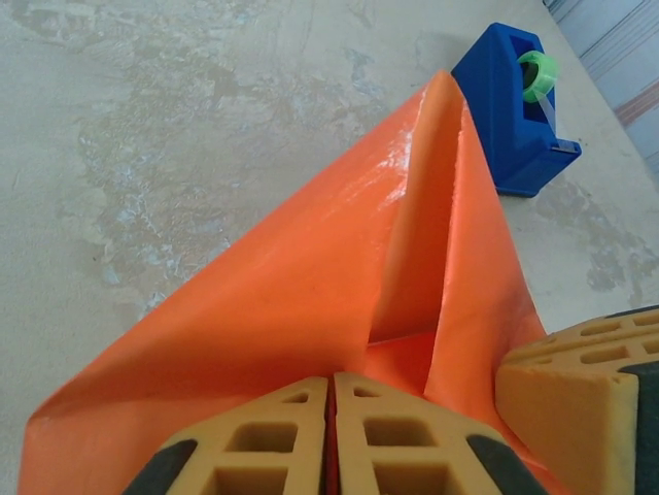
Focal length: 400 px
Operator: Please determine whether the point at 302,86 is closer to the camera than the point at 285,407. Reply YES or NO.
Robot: NO.
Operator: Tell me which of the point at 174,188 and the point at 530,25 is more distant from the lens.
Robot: The point at 530,25 is deeper.
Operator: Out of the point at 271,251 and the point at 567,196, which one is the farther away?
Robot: The point at 567,196 is further away.
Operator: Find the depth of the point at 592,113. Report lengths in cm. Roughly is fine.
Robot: Somewhere near 51 cm.
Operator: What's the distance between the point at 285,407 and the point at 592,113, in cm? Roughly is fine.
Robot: ~59 cm
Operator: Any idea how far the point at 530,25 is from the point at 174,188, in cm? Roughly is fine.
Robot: 54 cm or so.
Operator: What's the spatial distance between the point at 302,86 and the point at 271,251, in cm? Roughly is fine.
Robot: That's roughly 30 cm.
